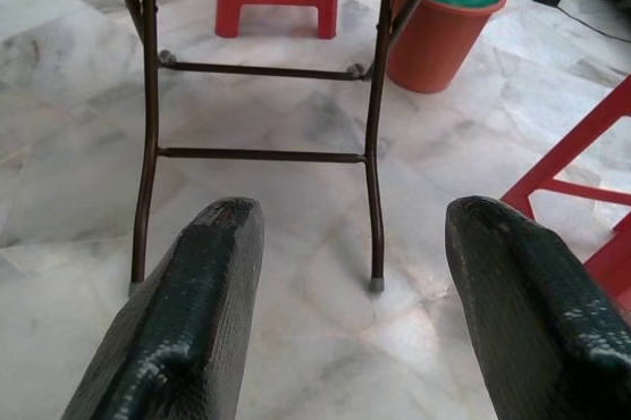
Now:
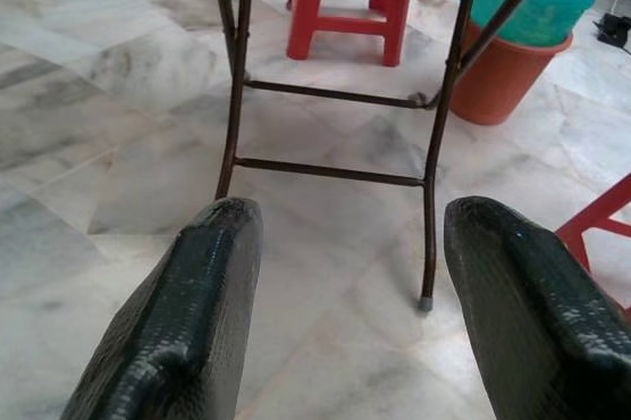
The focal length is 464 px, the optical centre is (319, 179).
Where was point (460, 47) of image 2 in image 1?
[390, 9]
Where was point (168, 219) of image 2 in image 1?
[90, 222]
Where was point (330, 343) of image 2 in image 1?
[279, 337]
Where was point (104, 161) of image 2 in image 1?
[13, 164]
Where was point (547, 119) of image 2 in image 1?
[488, 83]
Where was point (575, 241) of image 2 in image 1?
[523, 204]
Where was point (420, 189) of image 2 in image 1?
[362, 164]
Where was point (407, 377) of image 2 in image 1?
[363, 363]
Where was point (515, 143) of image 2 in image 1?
[458, 110]
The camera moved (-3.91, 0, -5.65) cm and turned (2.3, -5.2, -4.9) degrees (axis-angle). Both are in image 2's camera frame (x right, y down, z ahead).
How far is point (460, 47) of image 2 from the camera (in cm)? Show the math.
Match in image 1: (390, 9)
Lens distortion: small
Without the rotation = (390, 9) rotated by (-2.3, 5.2, 4.9) degrees = (446, 35)
Parallax in x = 446 - 460 = -14 px
Pixels from centre = 446 - 319 = 127 px
Depth = (focal length * move right - pixels from centre * move ahead) / parallax = (464 * (-3.91) - 127 * (-5.65)) / (-14) = (-1814.24 - (-717.55)) / (-14) = -1096.69 / (-14) = 78.3 cm
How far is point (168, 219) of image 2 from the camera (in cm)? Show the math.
Match in image 1: (90, 222)
Lens distortion: small
Without the rotation = (90, 222) rotated by (-2.3, 5.2, 4.9) degrees = (136, 221)
Parallax in x = 136 - 168 = -32 px
Pixels from centre = 136 - 319 = -183 px
Depth = (focal length * move right - pixels from centre * move ahead) / parallax = (464 * (-3.91) - (-183) * (-5.65)) / (-32) = (-1814.24 - 1033.95) / (-32) = -2848.19 / (-32) = 89.0 cm
